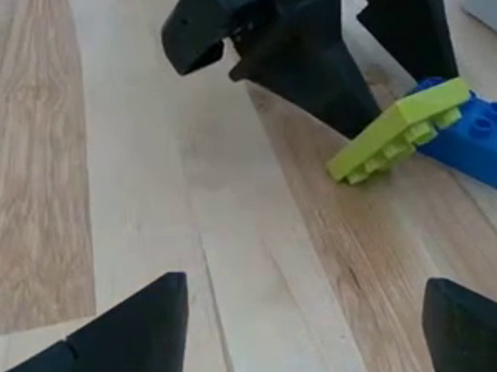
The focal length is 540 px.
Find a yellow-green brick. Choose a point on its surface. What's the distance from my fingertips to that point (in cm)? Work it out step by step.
Where the fingertips would meet: at (309, 296), depth ~ 10.9 cm
Yellow-green brick: at (424, 112), depth ~ 22.0 cm
Ahead = object depth - fingertip depth = 22.0 - 10.9 = 11.1 cm
Right of the fingertips ~ 5.8 cm
Down from the fingertips ~ -5.6 cm
Distance = sqrt(ahead**2 + right**2 + down**2) = sqrt(11.1**2 + 5.8**2 + (-5.6)**2) = 13.7 cm
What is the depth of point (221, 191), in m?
0.24
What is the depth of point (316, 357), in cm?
18.6
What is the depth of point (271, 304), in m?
0.20
